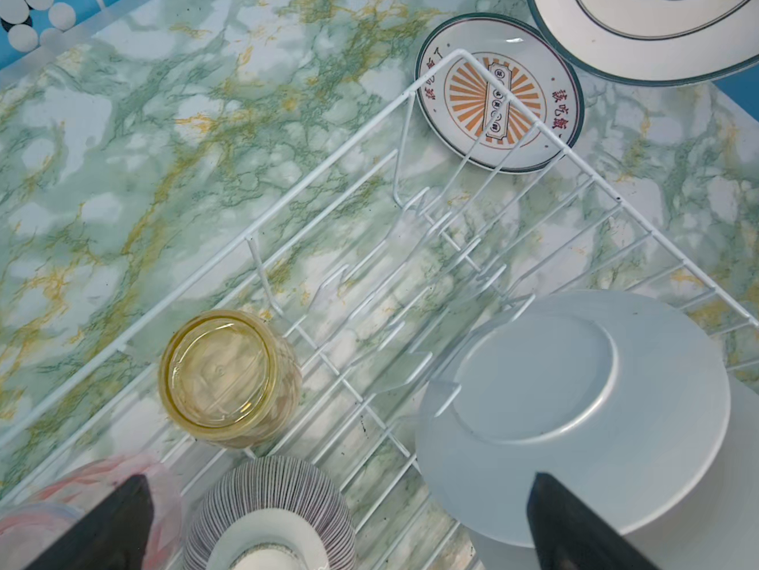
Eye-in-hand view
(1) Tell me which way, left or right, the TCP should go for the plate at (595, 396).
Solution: For the plate at (595, 396), it's right.
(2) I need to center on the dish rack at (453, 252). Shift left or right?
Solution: Confirmed: right.
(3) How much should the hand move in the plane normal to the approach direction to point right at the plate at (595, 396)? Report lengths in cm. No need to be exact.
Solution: To center the plate at (595, 396) on the tool axis, the gripper moves 13 centimetres right and 6 centimetres down.
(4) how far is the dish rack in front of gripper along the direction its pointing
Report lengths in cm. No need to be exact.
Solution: That'd be 27 centimetres.
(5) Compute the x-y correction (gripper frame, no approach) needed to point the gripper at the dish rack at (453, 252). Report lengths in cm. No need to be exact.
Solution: It's 11 centimetres right and 6 centimetres down in the gripper's frame.
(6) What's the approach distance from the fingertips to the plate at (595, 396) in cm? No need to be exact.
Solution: The plate at (595, 396): 9 centimetres.
